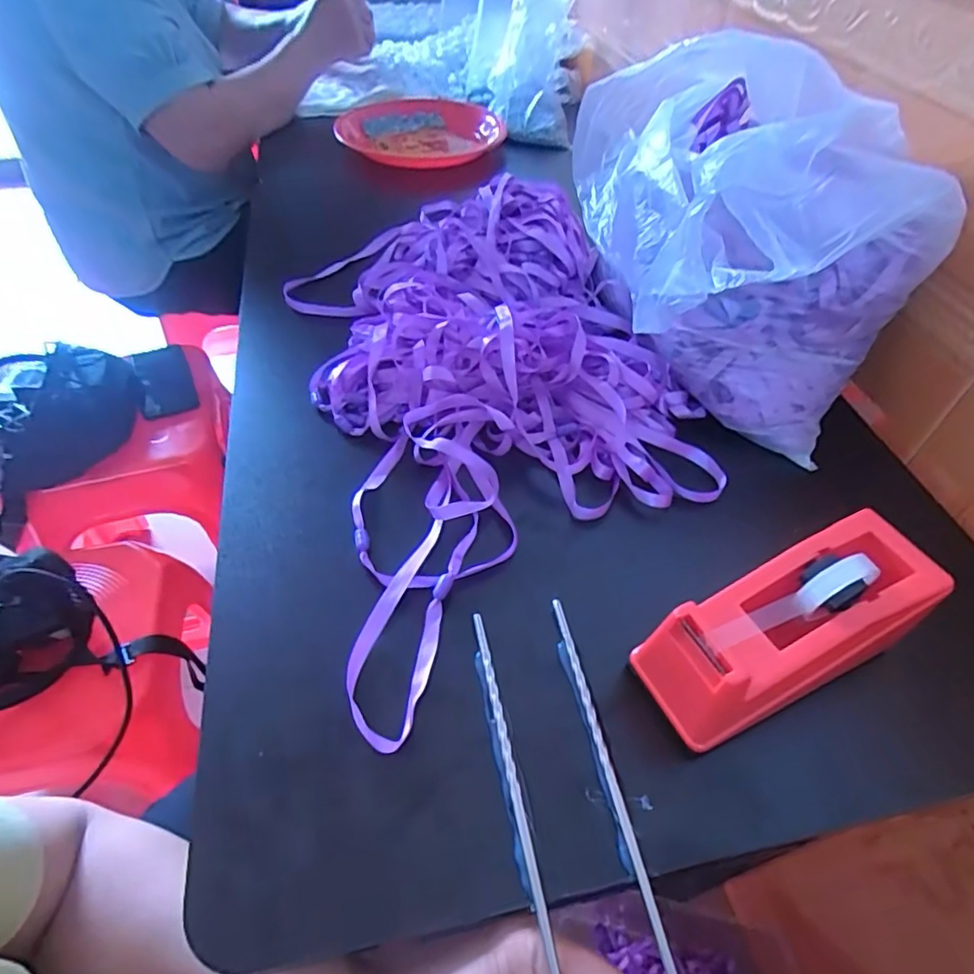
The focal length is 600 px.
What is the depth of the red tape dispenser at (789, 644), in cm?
31.5
